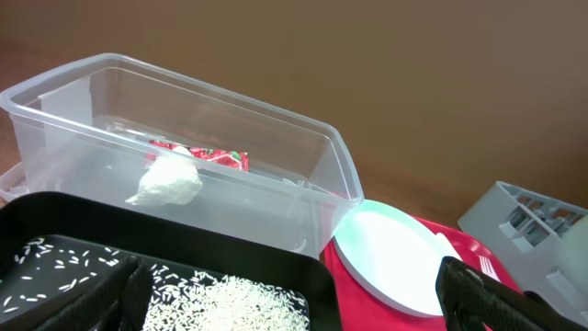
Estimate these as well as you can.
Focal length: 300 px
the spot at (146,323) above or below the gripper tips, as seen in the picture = below
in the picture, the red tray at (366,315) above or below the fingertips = below
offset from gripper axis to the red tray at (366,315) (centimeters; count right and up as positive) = (+7, -20)
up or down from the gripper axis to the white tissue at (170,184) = down
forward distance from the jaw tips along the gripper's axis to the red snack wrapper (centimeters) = 31
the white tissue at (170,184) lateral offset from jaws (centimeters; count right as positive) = -11
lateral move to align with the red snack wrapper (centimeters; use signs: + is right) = -9
